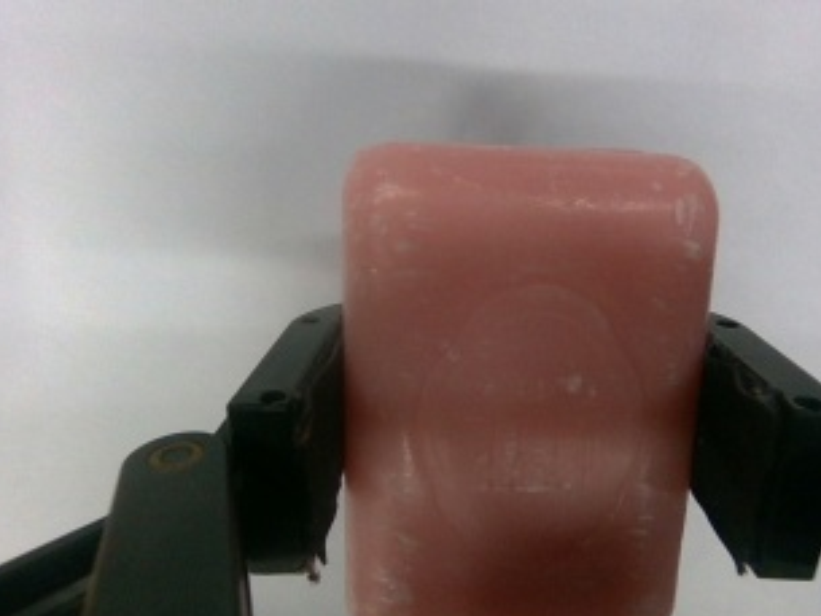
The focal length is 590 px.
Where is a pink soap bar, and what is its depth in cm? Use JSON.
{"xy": [528, 254], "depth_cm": 7.3}
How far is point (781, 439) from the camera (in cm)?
6.9
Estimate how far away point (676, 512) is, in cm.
8.2
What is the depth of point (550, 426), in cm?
7.7
